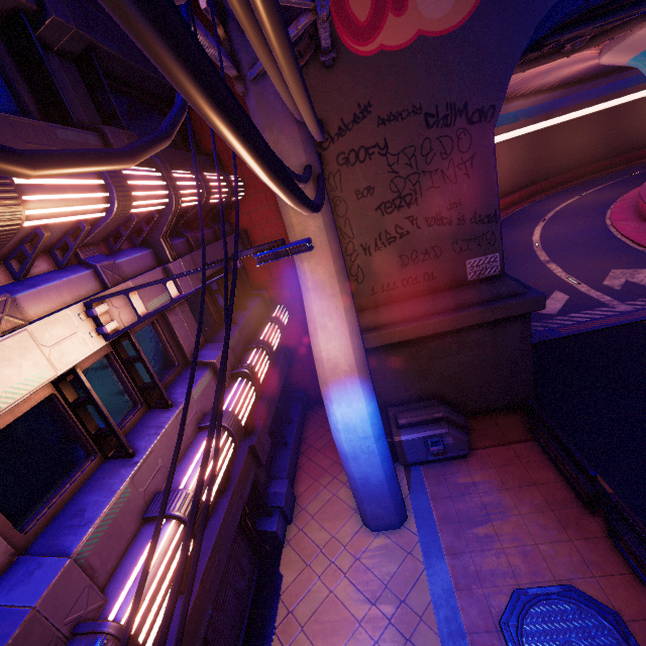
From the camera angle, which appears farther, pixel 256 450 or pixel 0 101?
pixel 256 450

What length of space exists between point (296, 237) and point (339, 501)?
294 inches

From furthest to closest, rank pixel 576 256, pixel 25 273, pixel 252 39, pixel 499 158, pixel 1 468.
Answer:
pixel 499 158, pixel 576 256, pixel 25 273, pixel 1 468, pixel 252 39

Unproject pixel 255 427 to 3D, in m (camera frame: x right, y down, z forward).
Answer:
(-1.80, 2.80, 8.66)

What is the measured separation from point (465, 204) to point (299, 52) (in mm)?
5390

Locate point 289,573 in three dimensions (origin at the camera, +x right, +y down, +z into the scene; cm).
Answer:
(-83, 616, 794)

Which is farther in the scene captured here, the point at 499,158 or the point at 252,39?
the point at 499,158

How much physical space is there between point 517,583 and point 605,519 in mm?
2542

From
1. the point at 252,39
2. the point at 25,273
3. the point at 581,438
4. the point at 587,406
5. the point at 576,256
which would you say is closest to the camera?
the point at 252,39

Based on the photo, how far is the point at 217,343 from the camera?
26.1ft

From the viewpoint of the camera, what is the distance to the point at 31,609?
2.97 metres

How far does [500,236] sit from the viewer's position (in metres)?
9.02

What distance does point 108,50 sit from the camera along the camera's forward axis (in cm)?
632

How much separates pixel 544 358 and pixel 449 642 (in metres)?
10.4

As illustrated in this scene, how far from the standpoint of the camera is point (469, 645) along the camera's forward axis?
19.4ft

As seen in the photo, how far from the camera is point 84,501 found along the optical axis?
412 centimetres

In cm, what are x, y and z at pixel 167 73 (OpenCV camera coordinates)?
(-56, -90, 116)

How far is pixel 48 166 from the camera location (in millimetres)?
1603

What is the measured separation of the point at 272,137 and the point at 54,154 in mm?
6142

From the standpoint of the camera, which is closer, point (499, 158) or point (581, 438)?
point (581, 438)

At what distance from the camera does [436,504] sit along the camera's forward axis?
27.8ft

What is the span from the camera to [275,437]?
35.8 feet

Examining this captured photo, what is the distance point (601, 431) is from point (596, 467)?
142 centimetres
